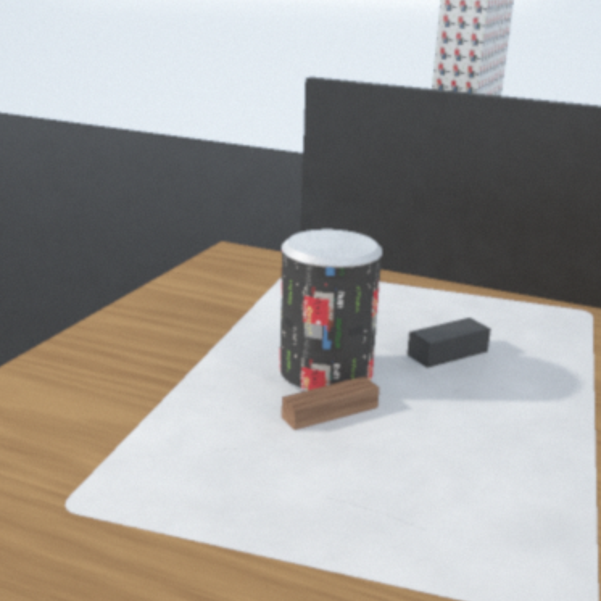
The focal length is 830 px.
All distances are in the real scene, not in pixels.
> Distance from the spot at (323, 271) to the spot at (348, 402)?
About 9.6 cm
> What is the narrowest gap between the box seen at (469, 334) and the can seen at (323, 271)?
About 4.3 cm
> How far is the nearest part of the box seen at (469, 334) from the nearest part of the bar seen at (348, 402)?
About 7.4 cm
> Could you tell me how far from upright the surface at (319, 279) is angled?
About 0°
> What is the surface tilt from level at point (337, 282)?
About 90°
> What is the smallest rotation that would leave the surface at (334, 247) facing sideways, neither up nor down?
About 90°
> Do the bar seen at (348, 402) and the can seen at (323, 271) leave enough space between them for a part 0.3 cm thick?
Yep
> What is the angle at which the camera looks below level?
About 22°
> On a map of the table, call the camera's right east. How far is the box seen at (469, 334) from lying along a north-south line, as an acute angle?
About 58°
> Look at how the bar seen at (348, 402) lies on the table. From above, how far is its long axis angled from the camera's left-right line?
About 29°
